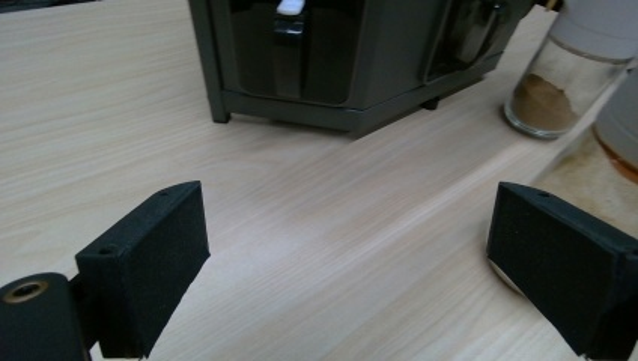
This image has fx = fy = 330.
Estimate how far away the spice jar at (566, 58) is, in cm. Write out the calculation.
True span ≈ 5.1 cm
Opposite edges: (542, 44), (608, 83)
Apparent span = sqrt((608 - 542)^2 + (83 - 44)^2) = 77 px
Depth = focal length * true span / apparent span = 330 * 5.1 / 77 = 21.9 cm
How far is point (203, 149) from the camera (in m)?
0.231
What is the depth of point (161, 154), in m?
0.228
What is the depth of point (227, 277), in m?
0.174
